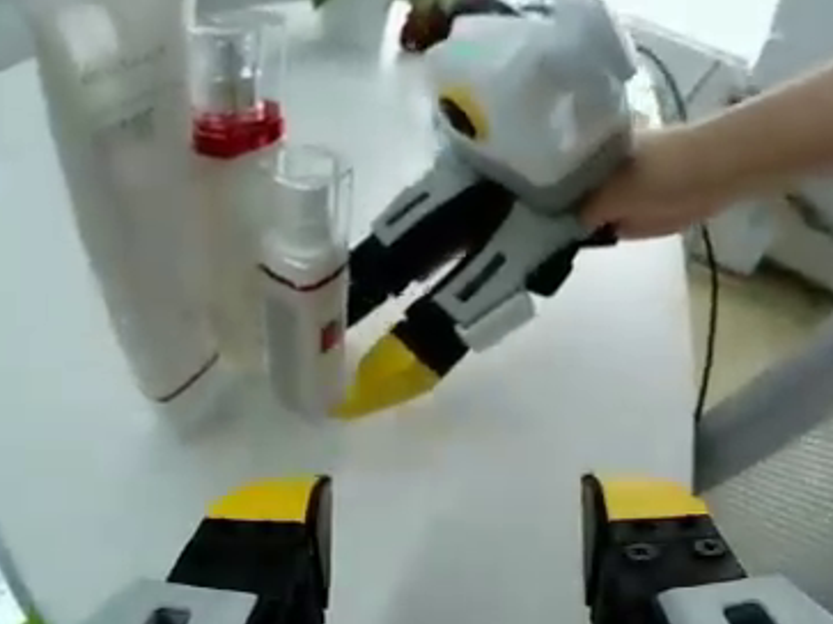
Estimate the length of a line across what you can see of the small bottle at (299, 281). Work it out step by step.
Physical size ≈ 3.2 cm
Edge pixels: (261, 280), (346, 283)
Apparent size = √((346 - 261)² + (283 - 280)²) = 85 px
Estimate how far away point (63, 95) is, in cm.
9.1
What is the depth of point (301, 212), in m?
0.155
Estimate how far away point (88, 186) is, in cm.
11.0
